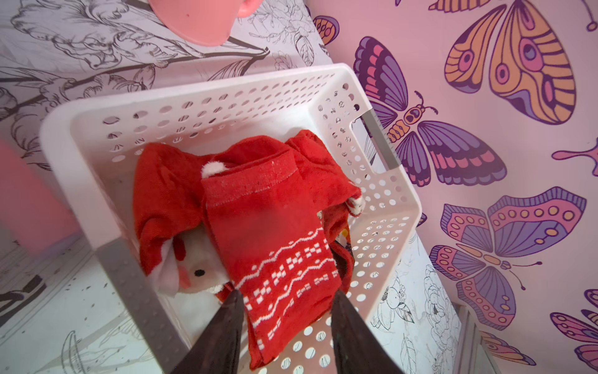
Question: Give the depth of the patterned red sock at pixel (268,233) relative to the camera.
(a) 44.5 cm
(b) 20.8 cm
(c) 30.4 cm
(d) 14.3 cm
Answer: d

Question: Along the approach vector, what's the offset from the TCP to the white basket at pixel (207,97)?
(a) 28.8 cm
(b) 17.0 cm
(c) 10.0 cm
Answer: c

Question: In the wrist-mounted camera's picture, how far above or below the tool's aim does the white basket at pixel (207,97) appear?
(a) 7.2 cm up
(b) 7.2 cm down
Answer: a

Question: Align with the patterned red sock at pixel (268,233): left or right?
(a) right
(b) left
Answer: b

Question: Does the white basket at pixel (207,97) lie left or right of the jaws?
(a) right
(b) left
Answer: b

